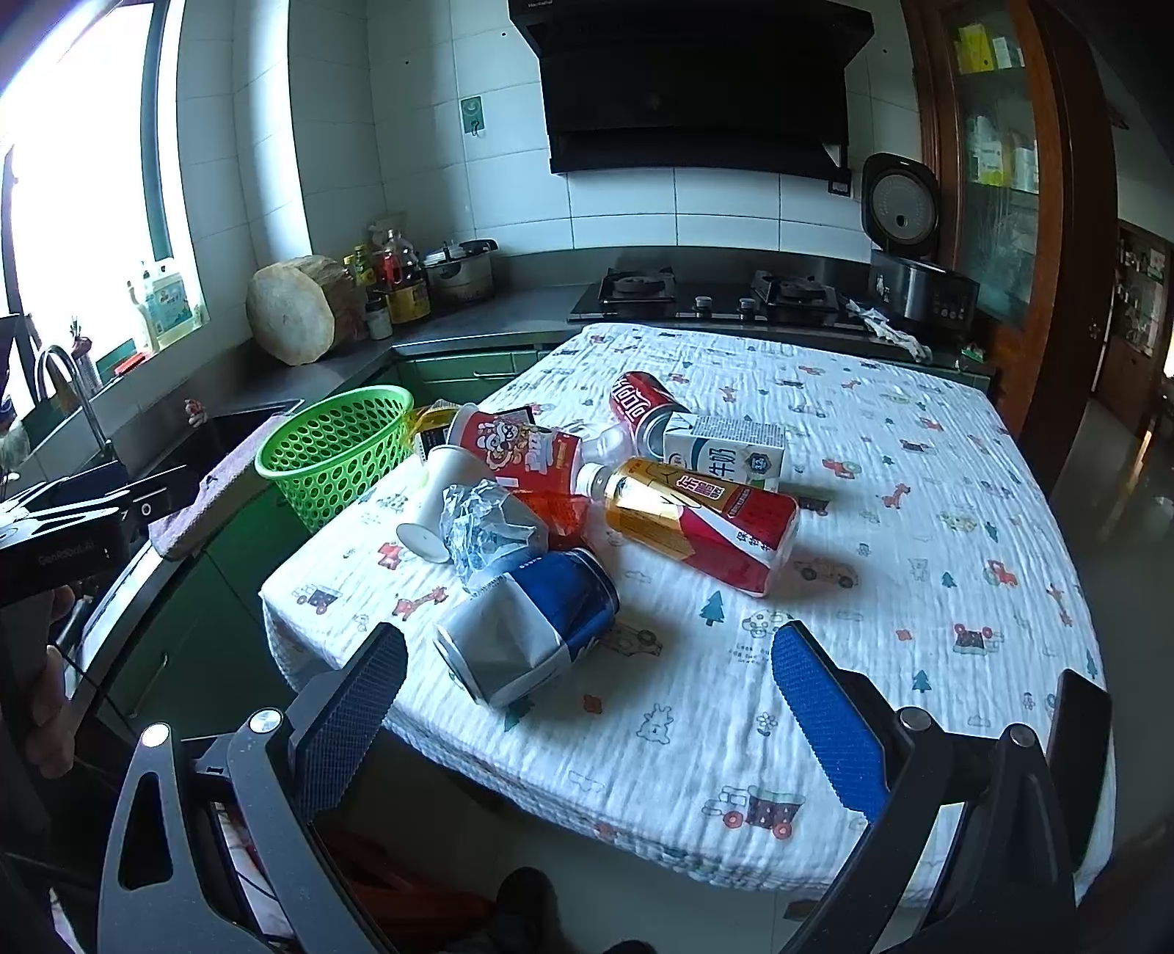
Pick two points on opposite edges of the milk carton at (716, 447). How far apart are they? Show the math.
Actual span ≈ 10.5 cm
Edges: (663, 439), (782, 459)
Apparent span = √((782 - 663)² + (459 - 439)²) = 121 px
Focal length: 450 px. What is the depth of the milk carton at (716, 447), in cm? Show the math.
Depth = focal length · actual span / apparent span = 450 · 10.5 / 121 = 39.0 cm
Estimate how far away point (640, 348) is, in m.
0.74
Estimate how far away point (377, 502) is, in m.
0.45
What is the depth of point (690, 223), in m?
1.17
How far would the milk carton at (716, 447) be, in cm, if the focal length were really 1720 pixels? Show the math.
Depth = focal length · actual span / apparent span = 1720 · 10.5 / 121 = 149.3 cm
